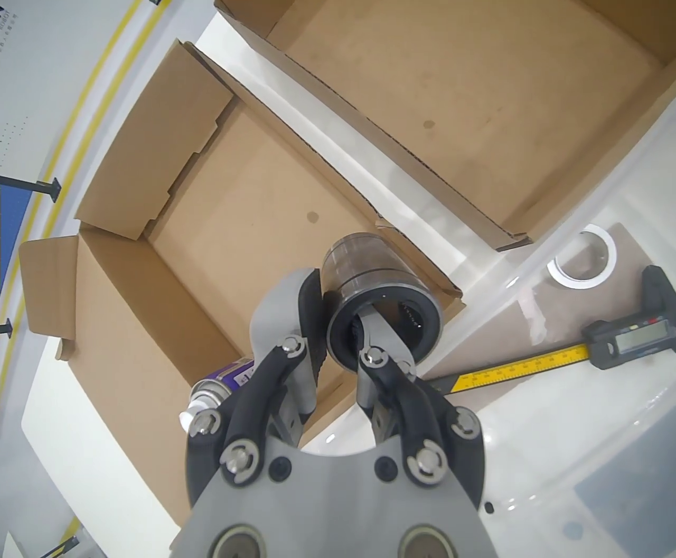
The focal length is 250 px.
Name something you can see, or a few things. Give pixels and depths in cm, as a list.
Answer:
- linear bearing [369, 286]: 11.0 cm
- purple spray can [222, 378]: 18.4 cm

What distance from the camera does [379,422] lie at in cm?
8.9

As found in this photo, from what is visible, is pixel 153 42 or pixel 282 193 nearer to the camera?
pixel 282 193

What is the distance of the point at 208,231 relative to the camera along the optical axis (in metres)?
0.281

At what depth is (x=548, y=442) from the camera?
202mm

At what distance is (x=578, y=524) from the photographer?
0.643 feet

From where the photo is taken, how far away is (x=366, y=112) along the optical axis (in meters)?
0.225

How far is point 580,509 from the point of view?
195 mm

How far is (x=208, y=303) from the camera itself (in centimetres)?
28.8

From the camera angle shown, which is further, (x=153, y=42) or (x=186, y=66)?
(x=153, y=42)

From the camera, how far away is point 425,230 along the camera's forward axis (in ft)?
0.726

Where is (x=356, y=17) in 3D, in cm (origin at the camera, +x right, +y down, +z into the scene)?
(2.2, -25.7, 22.1)

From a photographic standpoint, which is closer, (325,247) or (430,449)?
(430,449)

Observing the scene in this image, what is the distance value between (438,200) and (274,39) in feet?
0.777

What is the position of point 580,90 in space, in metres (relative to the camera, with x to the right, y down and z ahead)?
(0.196, -0.159, 0.178)

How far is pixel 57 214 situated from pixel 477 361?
8.186ft

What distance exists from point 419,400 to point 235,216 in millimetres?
261

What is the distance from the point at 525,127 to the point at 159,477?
1.843 feet
